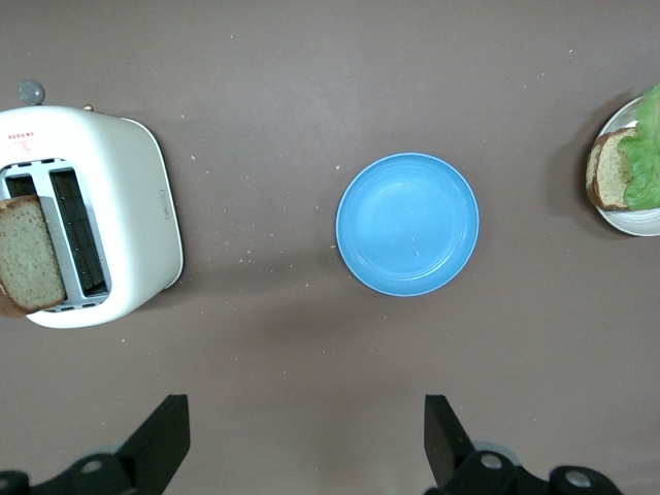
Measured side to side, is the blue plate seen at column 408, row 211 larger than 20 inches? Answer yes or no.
no
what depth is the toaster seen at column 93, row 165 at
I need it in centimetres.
Somewhere near 38.2 centimetres.
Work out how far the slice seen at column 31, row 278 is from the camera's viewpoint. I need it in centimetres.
Close to 36.4 centimetres.
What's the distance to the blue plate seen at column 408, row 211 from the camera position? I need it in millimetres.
562 millimetres, roughly.
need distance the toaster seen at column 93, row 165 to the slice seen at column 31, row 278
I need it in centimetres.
About 11.9 centimetres.
